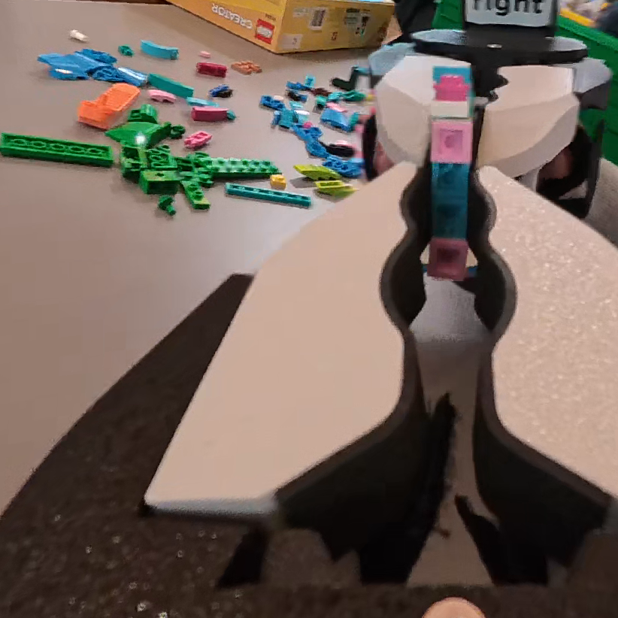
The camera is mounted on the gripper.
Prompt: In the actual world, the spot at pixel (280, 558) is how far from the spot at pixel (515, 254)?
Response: The distance is about 5.7 centimetres.

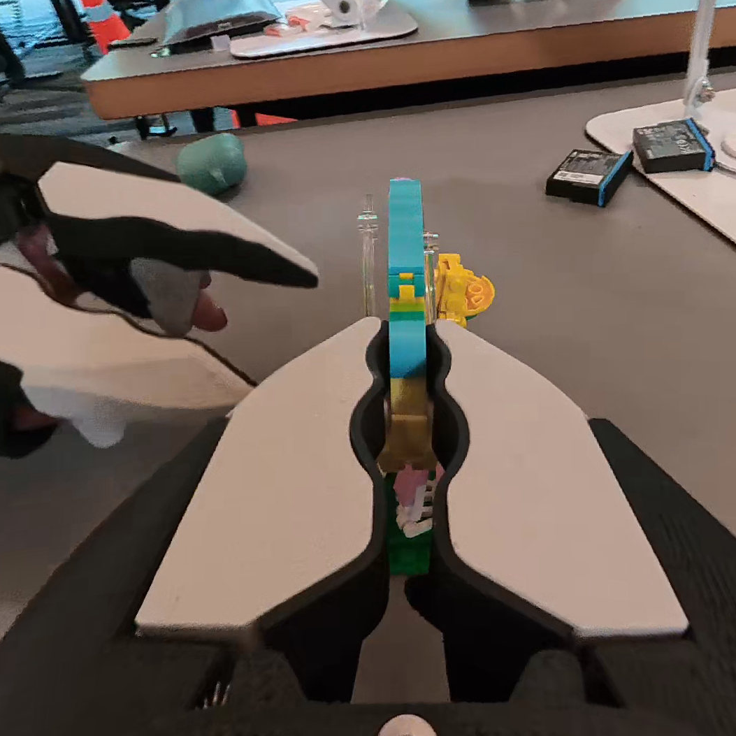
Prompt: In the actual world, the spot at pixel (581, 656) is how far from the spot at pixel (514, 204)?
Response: The distance is about 32.4 centimetres.

